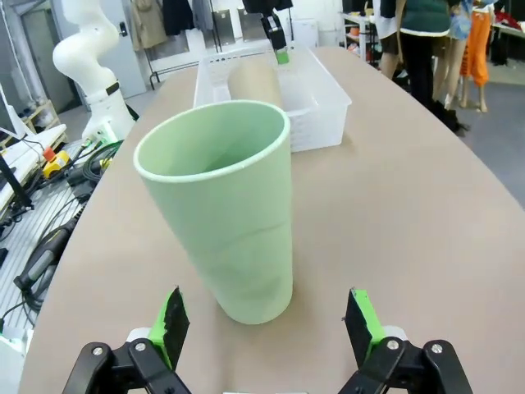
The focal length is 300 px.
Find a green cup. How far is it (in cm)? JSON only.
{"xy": [225, 206], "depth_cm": 13.4}
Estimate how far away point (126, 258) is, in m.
0.311
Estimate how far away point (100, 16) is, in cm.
63.4
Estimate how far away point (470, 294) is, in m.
0.214
